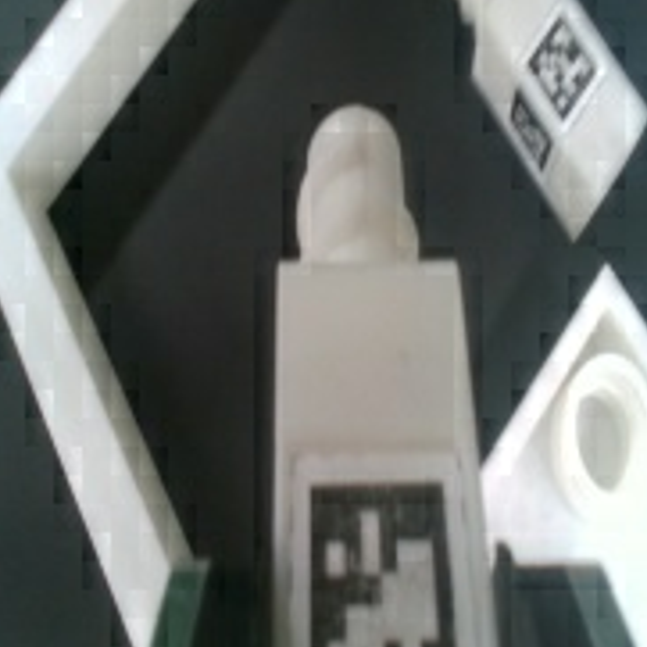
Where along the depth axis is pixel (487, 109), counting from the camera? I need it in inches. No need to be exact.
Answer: 10 inches
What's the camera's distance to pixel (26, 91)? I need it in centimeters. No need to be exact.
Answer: 26 centimeters
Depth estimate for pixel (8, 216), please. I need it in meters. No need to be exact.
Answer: 0.25 meters
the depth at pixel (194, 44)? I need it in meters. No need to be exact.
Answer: 0.28 meters
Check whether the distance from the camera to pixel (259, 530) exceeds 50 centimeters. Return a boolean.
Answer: false
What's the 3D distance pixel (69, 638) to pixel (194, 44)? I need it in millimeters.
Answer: 164 millimeters
